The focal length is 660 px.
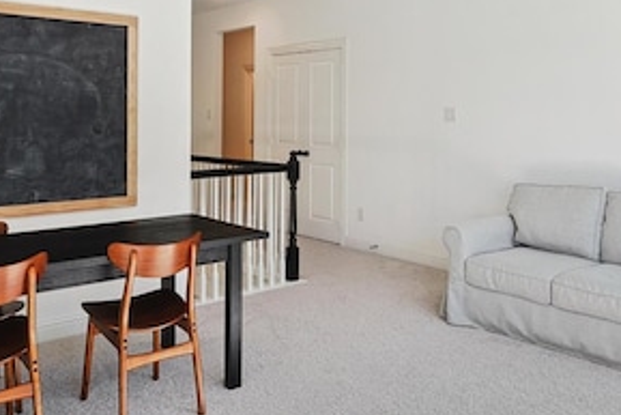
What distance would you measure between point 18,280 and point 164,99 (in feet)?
6.71

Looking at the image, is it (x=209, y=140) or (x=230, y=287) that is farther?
(x=209, y=140)

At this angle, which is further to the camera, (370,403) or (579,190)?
(579,190)

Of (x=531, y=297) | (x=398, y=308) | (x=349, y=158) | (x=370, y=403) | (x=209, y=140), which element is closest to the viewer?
(x=370, y=403)

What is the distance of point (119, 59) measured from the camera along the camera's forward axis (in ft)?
13.4

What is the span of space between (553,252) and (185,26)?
2845mm

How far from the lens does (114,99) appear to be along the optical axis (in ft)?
13.5

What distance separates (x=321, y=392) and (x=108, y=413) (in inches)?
37.7

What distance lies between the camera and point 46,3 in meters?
3.76

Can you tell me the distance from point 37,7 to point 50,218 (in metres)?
1.23

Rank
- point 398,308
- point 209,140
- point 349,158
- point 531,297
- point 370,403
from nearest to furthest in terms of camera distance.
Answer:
point 370,403 < point 531,297 < point 398,308 < point 349,158 < point 209,140

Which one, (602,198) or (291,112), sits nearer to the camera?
(602,198)

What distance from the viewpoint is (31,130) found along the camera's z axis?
12.6ft

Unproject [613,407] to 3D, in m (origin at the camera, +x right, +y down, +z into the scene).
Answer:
(1.40, 0.90, 3.10)

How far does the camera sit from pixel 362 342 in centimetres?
394

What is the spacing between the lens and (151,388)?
337 centimetres

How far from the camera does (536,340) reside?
3.88 metres

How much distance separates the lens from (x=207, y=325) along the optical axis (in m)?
4.26

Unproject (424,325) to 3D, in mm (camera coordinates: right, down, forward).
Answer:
(728, 721, 4245)

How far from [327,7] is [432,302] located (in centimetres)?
324

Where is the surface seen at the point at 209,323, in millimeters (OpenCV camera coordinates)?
(-620, 698, 4298)

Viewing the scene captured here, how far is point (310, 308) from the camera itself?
4.60 metres

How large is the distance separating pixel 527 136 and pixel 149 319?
10.4 ft
